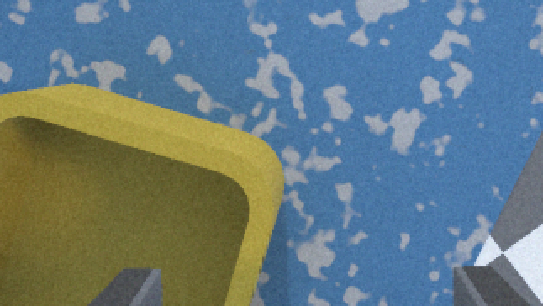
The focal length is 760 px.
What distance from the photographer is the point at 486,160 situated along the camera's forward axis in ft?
0.669

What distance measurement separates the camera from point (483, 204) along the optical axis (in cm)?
20.6

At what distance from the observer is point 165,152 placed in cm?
17.5

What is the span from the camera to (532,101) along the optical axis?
0.658 feet

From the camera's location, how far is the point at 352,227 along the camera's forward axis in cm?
21.0

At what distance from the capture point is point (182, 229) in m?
0.211

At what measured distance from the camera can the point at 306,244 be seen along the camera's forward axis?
211 mm

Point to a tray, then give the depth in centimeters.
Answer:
[100,221], 21.3 centimeters
